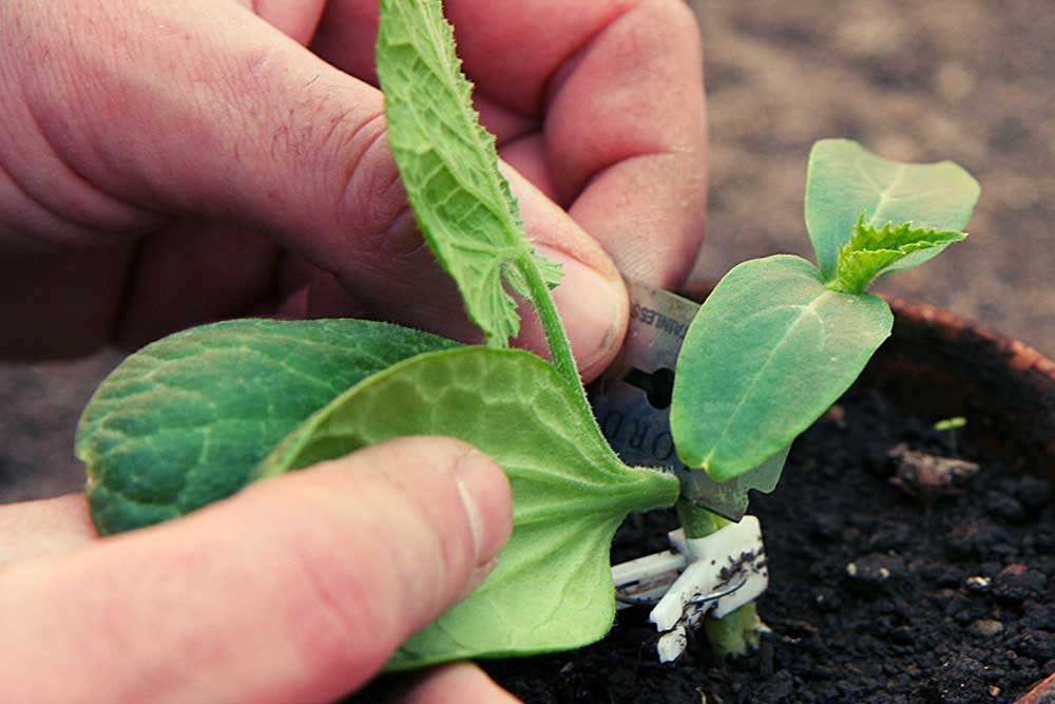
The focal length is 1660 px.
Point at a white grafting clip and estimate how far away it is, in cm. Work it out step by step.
Location: (694, 581)
Endpoints: (619, 607), (764, 547)
Size in pixels = √((764 − 619)² + (607 − 547)²) = 157 px
Real size ≈ 2.3 cm
Distance from the camera = focal length × real size ÷ size in pixels = 1660 × 2.3 ÷ 157 = 24.3 cm
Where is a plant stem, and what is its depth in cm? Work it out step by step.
Location: (737, 621)
Endpoints: (691, 502), (742, 654)
Size in pixels = √((742 − 691)² + (654 − 502)²) = 160 px
Real size ≈ 2.4 cm
Distance from the camera = focal length × real size ÷ size in pixels = 1660 × 2.4 ÷ 160 = 24.9 cm
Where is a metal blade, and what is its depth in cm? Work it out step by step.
Location: (650, 403)
Endpoints: (627, 283), (730, 519)
Size in pixels = √((730 − 627)² + (519 − 283)²) = 257 px
Real size ≈ 4.0 cm
Distance from the camera = focal length × real size ÷ size in pixels = 1660 × 4.0 ÷ 257 = 25.8 cm
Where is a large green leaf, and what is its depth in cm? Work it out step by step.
Location: (542, 483)
Endpoints: (400, 363), (609, 626)
Size in pixels = √((609 − 400)² + (626 − 363)²) = 336 px
Real size ≈ 4.3 cm
Distance from the camera = focal length × real size ÷ size in pixels = 1660 × 4.3 ÷ 336 = 21.2 cm
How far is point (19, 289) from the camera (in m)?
0.346
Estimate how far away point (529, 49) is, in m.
0.327
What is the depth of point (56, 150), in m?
0.263
